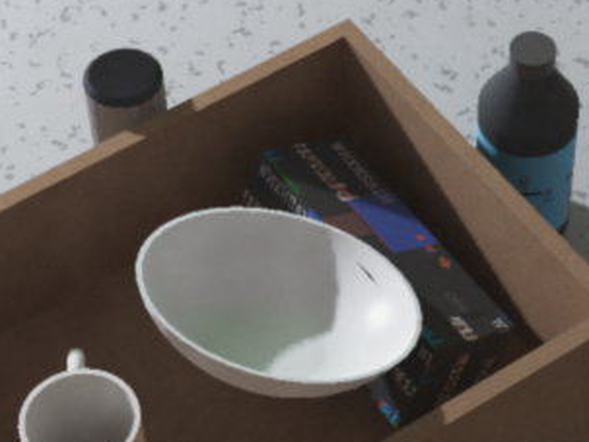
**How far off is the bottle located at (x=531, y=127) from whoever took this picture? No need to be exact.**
Around 1.3 meters.

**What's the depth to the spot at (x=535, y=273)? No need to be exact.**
Around 1.3 meters.

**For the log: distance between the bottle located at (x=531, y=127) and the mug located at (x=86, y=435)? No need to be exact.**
Around 0.3 meters.

